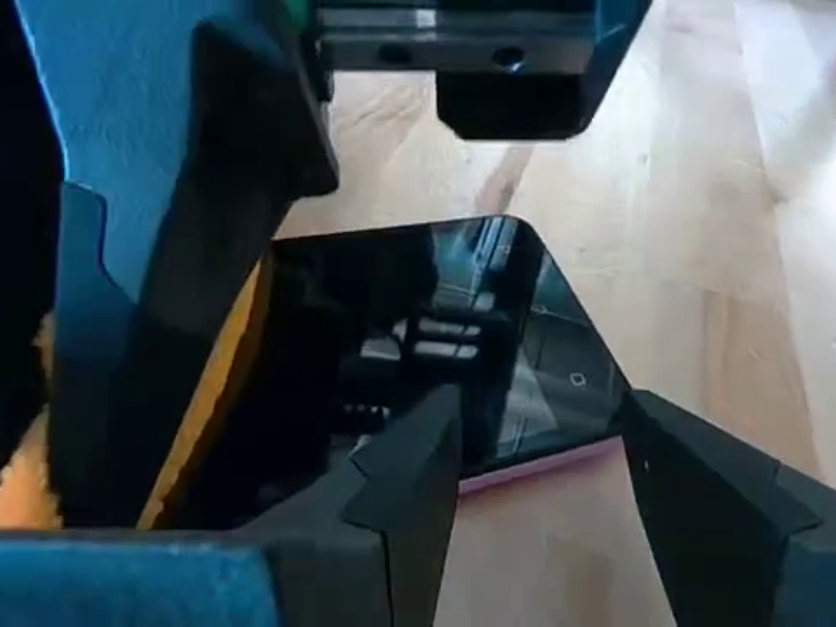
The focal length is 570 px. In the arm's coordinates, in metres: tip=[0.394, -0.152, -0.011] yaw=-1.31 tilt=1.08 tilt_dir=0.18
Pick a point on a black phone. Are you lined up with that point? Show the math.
Black phone: pixel (446, 356)
Spot straight below the gripper: (538, 416)
Gap right in the image ≈ -0.018 m
Gap up in the image ≈ 0.012 m
Image right, in the arm's axes = (cos(yaw), sin(yaw)) = (cos(-1.31), sin(-1.31)) = (0.258, -0.966)
Image up, in the arm's axes = (-sin(yaw), cos(yaw)) = (0.966, 0.258)
Move = gap right * image right + gap up * image up = -0.018 * (0.258, -0.966) + 0.012 * (0.966, 0.258) = (0.007, 0.020) m
Target = tip + move = (0.394, -0.152) + (0.007, 0.020) = (0.401, -0.132) m
Length of the move = sqrt(0.007^2 + 0.020^2) = 0.021 m
Lined up (within 0.02 m)? 0.021 >= 0.02, so no
